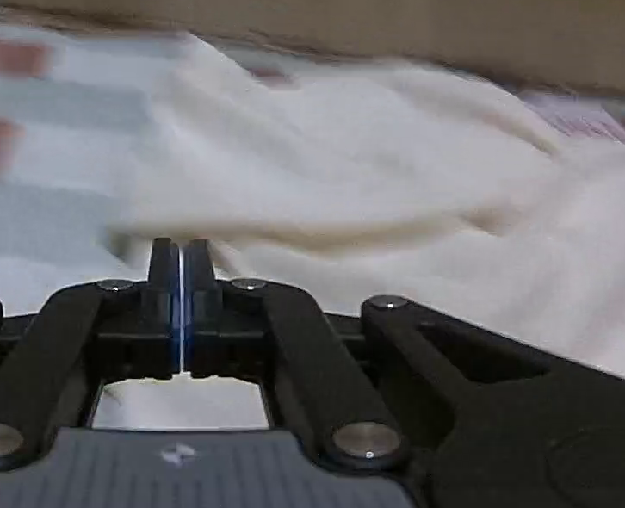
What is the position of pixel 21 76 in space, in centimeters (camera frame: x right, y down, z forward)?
(-22.9, -13.7, 45.5)

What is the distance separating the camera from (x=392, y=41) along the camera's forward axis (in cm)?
61.5

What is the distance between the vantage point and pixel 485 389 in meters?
0.077

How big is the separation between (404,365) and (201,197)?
274 millimetres

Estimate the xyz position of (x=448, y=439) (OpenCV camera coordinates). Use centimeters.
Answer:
(1.5, 2.1, 6.8)

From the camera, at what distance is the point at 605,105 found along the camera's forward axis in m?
0.660

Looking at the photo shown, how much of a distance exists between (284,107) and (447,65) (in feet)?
0.903

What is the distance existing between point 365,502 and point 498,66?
654mm

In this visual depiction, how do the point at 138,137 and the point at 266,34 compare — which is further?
the point at 266,34

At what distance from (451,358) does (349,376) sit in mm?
19

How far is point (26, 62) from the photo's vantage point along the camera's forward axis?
0.472 m

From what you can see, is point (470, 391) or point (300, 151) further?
point (300, 151)

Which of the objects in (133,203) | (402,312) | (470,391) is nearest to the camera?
(470,391)

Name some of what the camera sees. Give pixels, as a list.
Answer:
- cream garment [467, 165]

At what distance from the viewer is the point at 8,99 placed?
1.400 ft

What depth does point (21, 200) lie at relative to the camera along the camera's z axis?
0.355 metres

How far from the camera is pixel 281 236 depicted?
337 millimetres

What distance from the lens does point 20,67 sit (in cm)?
46.4
